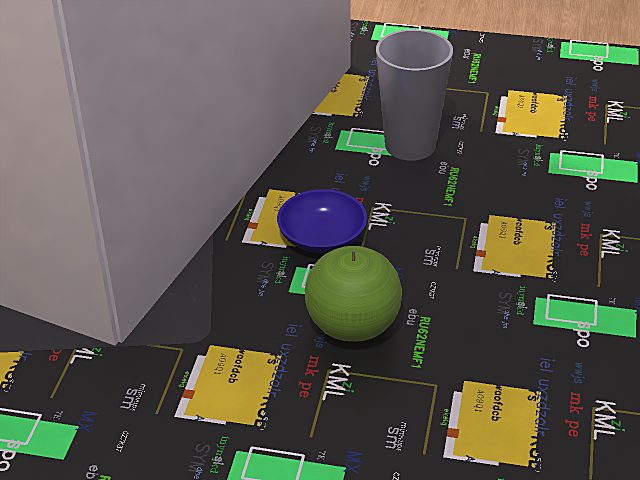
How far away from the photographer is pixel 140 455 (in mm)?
921

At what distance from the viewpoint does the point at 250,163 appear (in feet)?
3.784

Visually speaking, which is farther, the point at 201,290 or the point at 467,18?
the point at 467,18

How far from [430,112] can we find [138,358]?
1.241ft

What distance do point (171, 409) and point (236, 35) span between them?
1.093ft

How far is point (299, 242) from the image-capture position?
1.072 m

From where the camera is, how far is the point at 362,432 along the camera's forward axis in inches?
36.79

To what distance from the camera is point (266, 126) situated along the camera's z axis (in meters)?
1.164

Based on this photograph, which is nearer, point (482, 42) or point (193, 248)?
point (193, 248)

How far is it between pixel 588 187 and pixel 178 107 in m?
0.421

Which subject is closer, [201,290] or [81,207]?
[81,207]

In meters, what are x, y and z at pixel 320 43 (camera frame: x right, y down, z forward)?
(0.001, -0.203, 1.232)

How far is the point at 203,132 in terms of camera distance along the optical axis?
1.043 meters

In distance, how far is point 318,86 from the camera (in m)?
1.259

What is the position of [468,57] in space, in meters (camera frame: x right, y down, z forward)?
(0.167, -0.206, 1.342)

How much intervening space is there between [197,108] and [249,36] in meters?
0.098

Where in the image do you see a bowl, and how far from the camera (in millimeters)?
(321, 220), 1124 millimeters

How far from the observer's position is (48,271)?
0.986 metres
